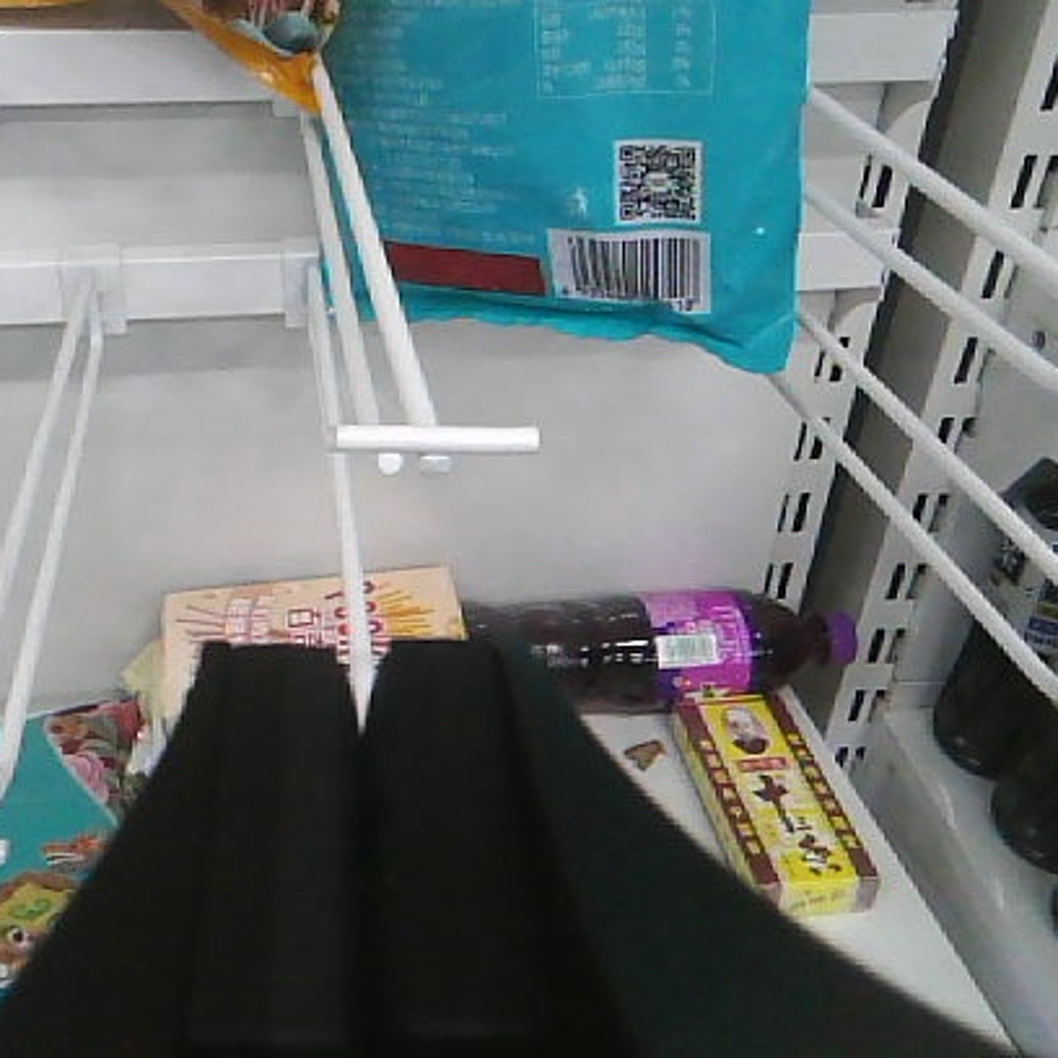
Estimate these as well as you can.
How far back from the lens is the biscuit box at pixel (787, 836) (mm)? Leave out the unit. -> 601
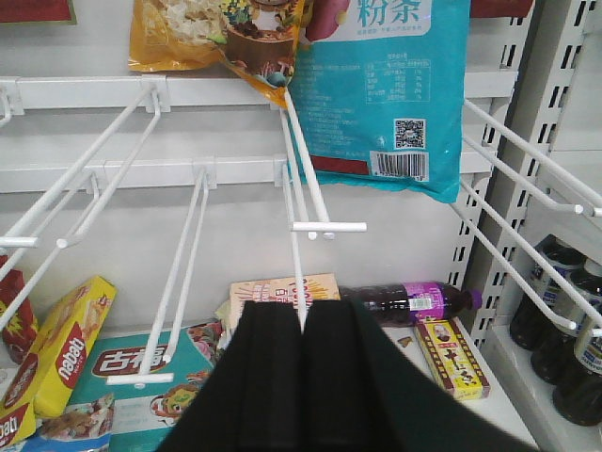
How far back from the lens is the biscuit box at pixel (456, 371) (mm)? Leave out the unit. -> 602
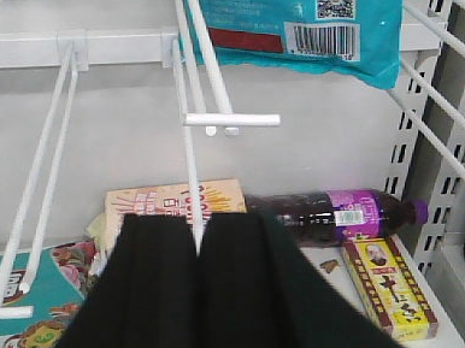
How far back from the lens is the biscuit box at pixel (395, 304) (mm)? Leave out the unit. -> 601
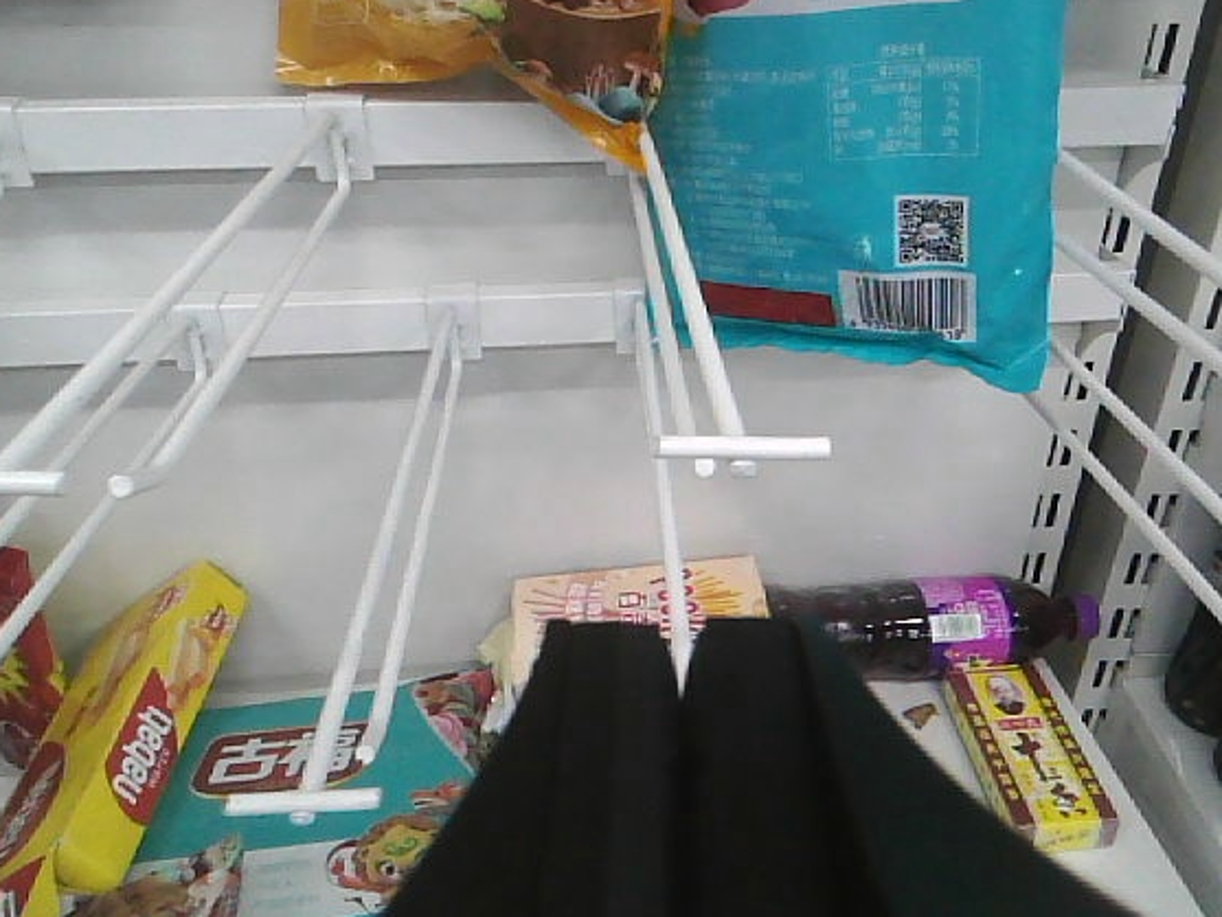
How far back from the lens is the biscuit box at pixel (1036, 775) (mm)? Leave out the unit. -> 608
